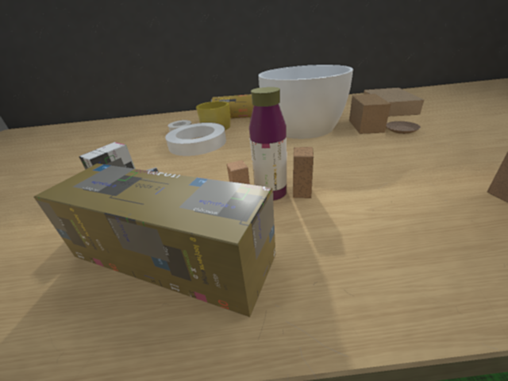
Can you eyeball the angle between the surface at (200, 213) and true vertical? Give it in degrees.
90 deg
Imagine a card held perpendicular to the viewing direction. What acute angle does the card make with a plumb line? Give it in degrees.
33 deg
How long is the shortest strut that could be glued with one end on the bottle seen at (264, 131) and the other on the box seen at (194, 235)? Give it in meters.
0.08 meters
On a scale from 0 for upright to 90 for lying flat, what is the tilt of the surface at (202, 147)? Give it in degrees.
0 deg
